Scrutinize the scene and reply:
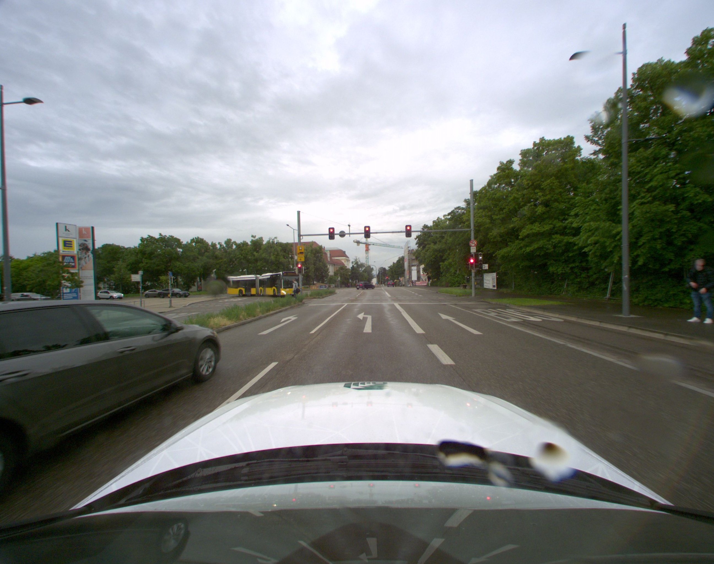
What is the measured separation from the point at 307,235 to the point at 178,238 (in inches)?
2130

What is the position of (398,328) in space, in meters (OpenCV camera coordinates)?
(1.19, 1.53, 8.65)

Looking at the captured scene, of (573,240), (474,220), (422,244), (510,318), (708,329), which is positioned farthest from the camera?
(422,244)

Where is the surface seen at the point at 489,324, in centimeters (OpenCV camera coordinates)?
(444, 151, 928)

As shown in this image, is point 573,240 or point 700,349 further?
point 573,240

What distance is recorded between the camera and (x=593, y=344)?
639 centimetres

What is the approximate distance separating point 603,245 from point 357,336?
41.0ft

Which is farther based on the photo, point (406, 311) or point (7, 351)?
point (406, 311)

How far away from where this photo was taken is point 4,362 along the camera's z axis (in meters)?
2.04

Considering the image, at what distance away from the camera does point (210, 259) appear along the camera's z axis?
69310mm

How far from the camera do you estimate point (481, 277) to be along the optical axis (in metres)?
32.8

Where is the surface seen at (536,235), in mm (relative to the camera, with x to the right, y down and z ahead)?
(13926, -3531, 21289)

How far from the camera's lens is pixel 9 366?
2.01m

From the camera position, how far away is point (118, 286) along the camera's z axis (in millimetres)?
63593

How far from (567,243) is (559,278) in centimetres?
310

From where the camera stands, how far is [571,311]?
11.1 meters

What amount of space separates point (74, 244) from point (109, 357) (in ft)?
147

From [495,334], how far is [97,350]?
26.5 feet

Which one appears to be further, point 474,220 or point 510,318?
point 474,220

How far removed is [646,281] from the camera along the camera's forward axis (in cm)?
1265

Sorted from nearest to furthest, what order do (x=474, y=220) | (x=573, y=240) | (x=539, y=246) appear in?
(x=573, y=240) < (x=539, y=246) < (x=474, y=220)

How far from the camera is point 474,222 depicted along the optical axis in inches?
948

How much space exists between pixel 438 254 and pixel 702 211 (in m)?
41.6
